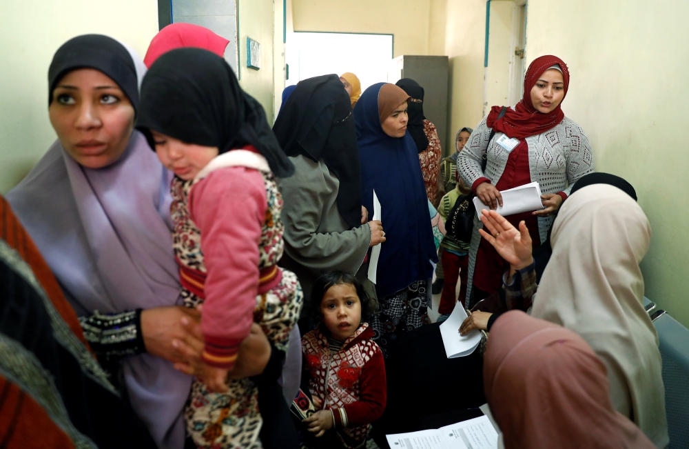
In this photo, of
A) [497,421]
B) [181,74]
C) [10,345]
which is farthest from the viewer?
[497,421]

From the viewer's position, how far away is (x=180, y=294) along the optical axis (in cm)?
102

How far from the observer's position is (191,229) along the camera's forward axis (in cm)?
96

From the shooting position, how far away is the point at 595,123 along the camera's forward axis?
2.80m

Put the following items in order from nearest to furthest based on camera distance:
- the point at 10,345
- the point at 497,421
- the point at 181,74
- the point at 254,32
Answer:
the point at 10,345
the point at 181,74
the point at 497,421
the point at 254,32

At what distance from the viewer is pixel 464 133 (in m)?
5.13

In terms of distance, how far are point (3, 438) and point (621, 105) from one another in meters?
2.79

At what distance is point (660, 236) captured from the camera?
2.18 m

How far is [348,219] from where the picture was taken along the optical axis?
6.63 ft

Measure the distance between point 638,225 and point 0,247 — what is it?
1439mm

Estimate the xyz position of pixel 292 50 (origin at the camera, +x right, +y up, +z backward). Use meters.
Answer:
(-0.92, 3.09, -8.66)

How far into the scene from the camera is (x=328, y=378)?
181 centimetres

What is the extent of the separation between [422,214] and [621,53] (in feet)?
4.39

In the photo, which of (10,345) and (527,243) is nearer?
(10,345)

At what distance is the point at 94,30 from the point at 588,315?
159 centimetres

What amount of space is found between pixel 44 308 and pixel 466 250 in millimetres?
2917

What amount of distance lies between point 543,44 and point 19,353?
3.86m

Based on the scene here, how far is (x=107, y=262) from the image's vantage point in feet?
3.19

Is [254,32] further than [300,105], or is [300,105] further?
[254,32]

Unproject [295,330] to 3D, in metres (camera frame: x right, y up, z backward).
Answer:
(-0.13, -0.28, -1.28)

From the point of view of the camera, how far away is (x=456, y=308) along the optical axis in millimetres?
2031

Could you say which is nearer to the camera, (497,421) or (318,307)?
(497,421)

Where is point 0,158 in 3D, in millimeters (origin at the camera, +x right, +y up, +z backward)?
(-752, 143, -1068)
